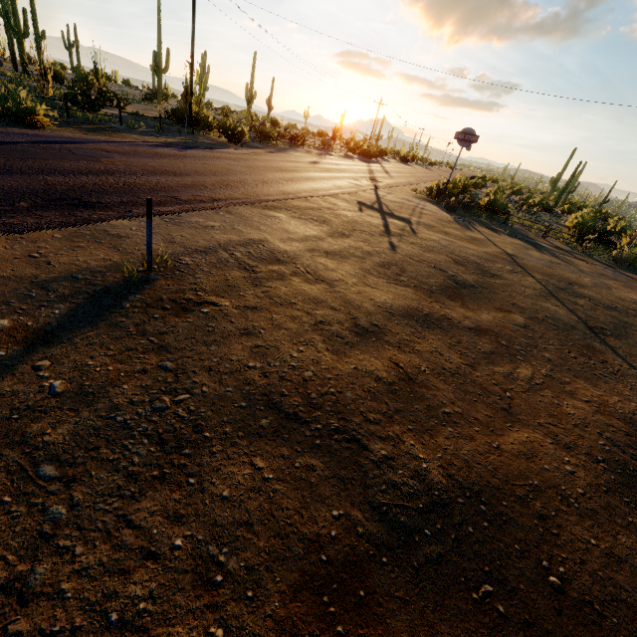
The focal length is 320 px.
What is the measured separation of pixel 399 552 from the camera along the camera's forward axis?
2561mm

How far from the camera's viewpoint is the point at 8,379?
2.86 meters

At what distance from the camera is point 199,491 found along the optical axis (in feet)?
8.21

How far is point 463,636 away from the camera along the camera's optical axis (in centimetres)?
223

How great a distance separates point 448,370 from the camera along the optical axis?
16.3 ft

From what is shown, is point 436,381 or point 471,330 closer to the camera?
point 436,381

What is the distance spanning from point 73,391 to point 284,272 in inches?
157

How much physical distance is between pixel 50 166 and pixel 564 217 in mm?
56843

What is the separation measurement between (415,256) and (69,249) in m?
8.25

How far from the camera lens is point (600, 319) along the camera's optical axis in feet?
30.0

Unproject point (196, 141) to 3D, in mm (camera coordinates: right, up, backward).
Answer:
(-7441, 10782, -19438)

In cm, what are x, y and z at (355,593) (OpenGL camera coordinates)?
(26, -195, -226)

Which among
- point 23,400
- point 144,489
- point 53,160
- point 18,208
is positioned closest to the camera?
point 144,489

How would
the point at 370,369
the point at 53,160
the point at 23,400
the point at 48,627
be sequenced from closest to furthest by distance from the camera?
the point at 48,627
the point at 23,400
the point at 370,369
the point at 53,160

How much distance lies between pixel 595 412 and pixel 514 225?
2161 centimetres

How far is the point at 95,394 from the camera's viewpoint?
9.68 feet

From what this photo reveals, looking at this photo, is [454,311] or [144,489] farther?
[454,311]

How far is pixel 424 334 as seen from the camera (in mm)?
5770

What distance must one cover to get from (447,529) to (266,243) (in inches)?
242

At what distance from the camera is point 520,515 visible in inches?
125

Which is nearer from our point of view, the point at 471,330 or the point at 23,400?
the point at 23,400

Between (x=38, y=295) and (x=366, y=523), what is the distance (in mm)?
4491

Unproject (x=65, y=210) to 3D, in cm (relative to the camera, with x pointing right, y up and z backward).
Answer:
(-473, 202, -595)
